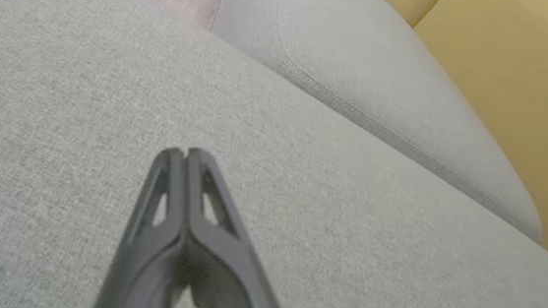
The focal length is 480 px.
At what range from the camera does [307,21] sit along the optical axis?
785 mm

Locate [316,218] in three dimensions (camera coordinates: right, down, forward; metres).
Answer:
(0.024, 0.038, 0.295)

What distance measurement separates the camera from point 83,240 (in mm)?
181

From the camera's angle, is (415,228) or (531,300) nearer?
(415,228)

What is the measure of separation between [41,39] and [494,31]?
1.297m

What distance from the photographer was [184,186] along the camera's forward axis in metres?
0.088

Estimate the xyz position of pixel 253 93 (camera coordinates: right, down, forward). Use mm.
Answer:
(-16, -47, 375)

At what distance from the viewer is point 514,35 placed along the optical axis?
1252mm

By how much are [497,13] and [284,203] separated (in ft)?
4.219

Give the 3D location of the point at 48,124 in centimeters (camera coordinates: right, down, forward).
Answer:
(-10.4, -1.3, 20.8)

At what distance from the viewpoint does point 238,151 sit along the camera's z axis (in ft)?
0.962

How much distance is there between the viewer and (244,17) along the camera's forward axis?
0.891 meters

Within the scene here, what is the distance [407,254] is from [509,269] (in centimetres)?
14.7

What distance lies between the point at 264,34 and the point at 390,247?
489mm

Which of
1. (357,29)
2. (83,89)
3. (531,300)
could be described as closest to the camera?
(83,89)

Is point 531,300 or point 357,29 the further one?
point 357,29

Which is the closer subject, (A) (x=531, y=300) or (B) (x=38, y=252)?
(B) (x=38, y=252)

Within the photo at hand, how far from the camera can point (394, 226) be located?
349 mm

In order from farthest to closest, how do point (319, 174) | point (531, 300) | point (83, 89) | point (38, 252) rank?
point (531, 300)
point (319, 174)
point (83, 89)
point (38, 252)

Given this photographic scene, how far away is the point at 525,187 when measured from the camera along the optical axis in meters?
0.969

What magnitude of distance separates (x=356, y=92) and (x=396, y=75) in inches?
5.92

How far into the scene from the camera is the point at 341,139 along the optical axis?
421 millimetres

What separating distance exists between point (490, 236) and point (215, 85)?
290 millimetres
